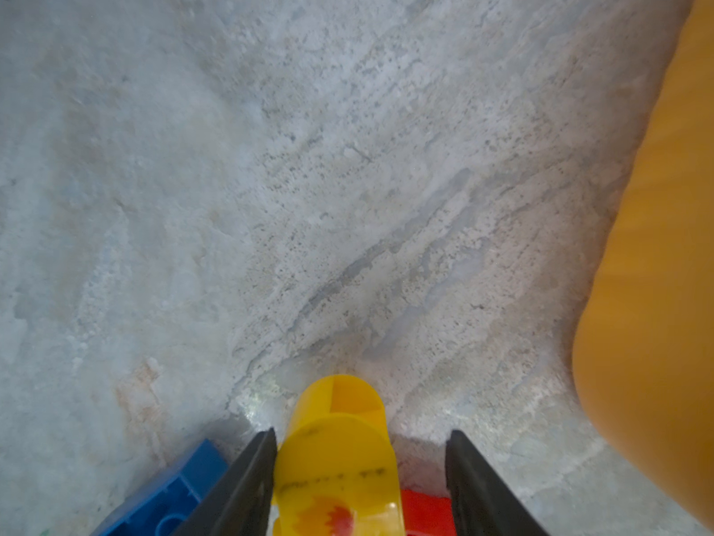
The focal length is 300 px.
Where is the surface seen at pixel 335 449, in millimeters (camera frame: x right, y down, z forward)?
(-7, 52, 91)

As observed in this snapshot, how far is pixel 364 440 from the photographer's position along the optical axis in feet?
0.299

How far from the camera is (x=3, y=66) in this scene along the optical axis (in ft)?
0.378

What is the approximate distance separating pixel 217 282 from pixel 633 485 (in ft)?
0.638

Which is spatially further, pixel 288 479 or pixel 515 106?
pixel 515 106

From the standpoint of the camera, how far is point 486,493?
2.57 inches

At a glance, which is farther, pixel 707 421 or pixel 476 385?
pixel 476 385

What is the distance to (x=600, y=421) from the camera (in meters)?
0.106

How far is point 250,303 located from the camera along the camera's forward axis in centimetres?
12.0

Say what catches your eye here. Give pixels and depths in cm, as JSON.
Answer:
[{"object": "yellow brick", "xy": [337, 459], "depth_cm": 9.1}]

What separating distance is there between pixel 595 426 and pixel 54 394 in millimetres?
213

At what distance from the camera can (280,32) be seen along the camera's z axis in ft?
0.384

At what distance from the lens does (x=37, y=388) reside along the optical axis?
120 millimetres

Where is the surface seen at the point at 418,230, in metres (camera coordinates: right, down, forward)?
(0.025, -0.014, 0.121)

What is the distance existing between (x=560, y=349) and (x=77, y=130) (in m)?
0.209

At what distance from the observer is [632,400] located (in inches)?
3.36

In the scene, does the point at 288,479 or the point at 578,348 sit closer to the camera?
the point at 288,479

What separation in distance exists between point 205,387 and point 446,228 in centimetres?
11.4
